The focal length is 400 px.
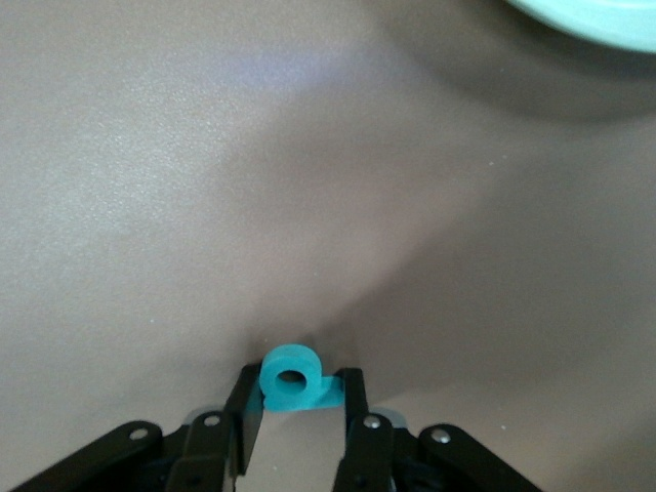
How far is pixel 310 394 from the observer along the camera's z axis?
0.496 ft

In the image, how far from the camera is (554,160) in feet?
0.458

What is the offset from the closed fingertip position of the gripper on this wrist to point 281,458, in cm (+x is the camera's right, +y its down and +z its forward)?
(-1.0, 3.0, 0.4)

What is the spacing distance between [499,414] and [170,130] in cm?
17.0

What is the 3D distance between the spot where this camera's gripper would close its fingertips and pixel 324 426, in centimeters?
1.7

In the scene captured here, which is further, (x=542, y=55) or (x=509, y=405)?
(x=509, y=405)

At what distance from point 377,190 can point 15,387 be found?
0.163 m

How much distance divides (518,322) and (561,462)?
73 mm

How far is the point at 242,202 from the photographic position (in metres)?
0.142

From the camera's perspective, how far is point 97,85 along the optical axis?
5.18 inches

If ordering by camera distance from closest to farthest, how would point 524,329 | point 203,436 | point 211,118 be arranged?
point 203,436
point 211,118
point 524,329

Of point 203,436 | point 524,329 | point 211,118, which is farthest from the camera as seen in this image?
point 524,329

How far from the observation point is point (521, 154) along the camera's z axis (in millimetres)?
139

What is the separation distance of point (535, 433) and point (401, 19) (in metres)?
0.171

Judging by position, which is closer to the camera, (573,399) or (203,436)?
(203,436)

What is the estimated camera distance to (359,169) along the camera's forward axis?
0.140 meters

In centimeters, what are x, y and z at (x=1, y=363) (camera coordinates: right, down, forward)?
(-12.9, 4.6, 15.5)

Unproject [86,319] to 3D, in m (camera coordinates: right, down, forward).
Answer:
(-0.094, 0.028, 0.151)

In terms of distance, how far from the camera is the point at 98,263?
0.146 m

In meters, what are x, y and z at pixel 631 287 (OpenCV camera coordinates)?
(0.117, 0.016, 0.153)

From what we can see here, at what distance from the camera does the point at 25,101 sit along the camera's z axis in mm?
132

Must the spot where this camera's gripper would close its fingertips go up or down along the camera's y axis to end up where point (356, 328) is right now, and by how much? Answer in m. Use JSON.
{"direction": "up", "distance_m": 0.028}

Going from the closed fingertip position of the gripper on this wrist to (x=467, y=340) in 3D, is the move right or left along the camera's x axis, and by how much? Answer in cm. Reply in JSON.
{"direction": "right", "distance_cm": 6.5}

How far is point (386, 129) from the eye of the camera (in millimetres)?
136

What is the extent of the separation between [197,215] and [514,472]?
0.123 metres

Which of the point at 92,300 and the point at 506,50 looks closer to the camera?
the point at 506,50

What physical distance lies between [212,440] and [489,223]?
0.380 ft
